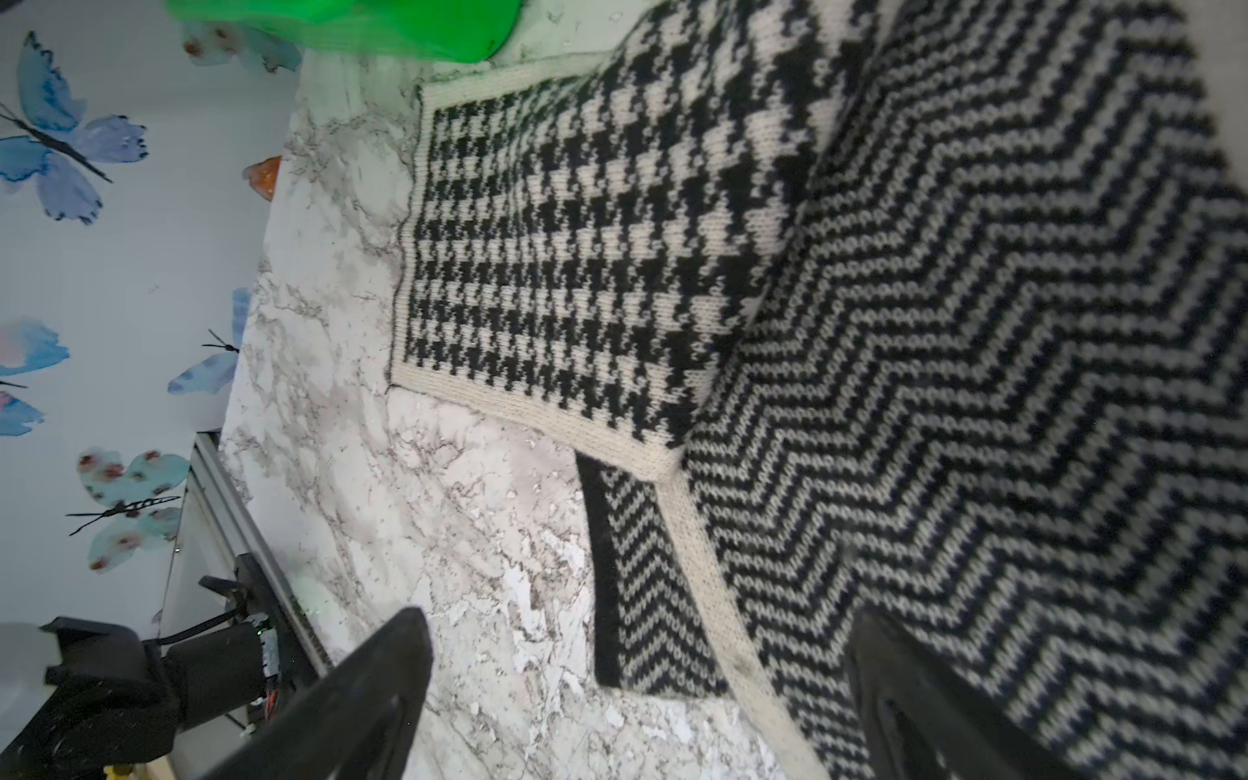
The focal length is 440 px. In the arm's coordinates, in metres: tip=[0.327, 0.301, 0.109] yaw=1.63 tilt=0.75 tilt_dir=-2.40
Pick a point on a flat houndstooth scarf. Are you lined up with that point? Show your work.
Flat houndstooth scarf: at (574, 257)
Spot straight below the gripper: (743, 548)
Gap right in the picture ≈ -0.074 m
Gap up in the picture ≈ 0.119 m
Picture right, in the arm's axes = (cos(yaw), sin(yaw)) = (cos(1.63), sin(1.63)) = (-0.059, 0.998)
Picture up, in the arm's axes = (-sin(yaw), cos(yaw)) = (-0.998, -0.059)
Move = gap right × picture right + gap up × picture up = -0.074 × (-0.059, 0.998) + 0.119 × (-0.998, -0.059) = (-0.114, -0.081) m
Goal = tip + move = (0.327, 0.301) + (-0.114, -0.081) = (0.213, 0.220) m
Distance to move = √((-0.114)² + (-0.081)²) = 0.140 m
Lined up (within 0.02 m)? 0.140 ≥ 0.02, so no
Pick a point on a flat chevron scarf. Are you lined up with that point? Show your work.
Flat chevron scarf: at (979, 337)
Spot straight below the gripper: (743, 548)
Gap right in the picture ≈ 0.075 m
Gap up in the picture ≈ 0.069 m
Picture right, in the arm's axes = (cos(yaw), sin(yaw)) = (cos(1.63), sin(1.63)) = (-0.059, 0.998)
Picture up, in the arm's axes = (-sin(yaw), cos(yaw)) = (-0.998, -0.059)
Move = gap right × picture right + gap up × picture up = 0.075 × (-0.059, 0.998) + 0.069 × (-0.998, -0.059) = (-0.073, 0.071) m
Goal = tip + move = (0.327, 0.301) + (-0.073, 0.071) = (0.254, 0.372) m
Distance to move = √((-0.073)² + 0.071²) = 0.102 m
Lined up (within 0.02 m)? 0.102 ≥ 0.02, so no
